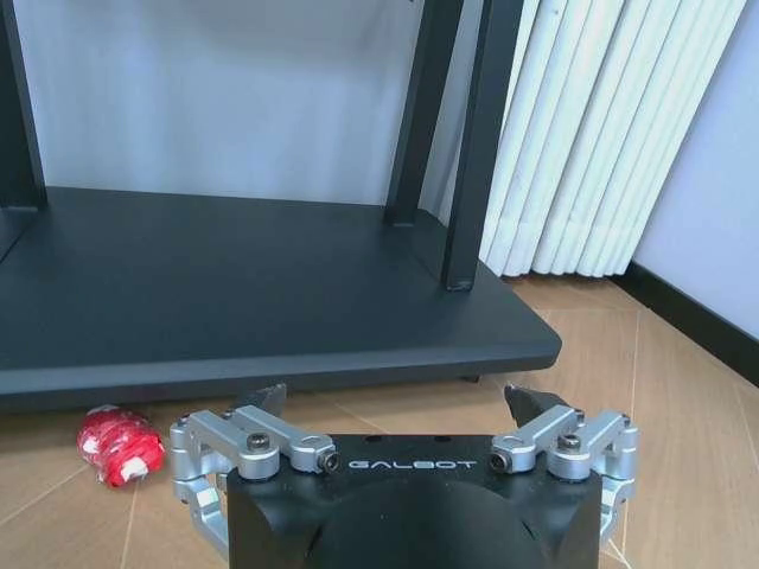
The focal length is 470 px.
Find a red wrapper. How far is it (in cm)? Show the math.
Position in the image: (116, 441)
Edges: (83, 457), (152, 429)
Size in pixels = √((152 - 83)² + (457 - 429)²) = 74 px
Physical size ≈ 5.9 cm
Distance = focal length × physical size / size in pixels = 470 × 5.9 / 74 = 37.5 cm
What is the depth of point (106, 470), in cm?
36.5
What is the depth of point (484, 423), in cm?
51.9
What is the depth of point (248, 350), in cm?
42.6
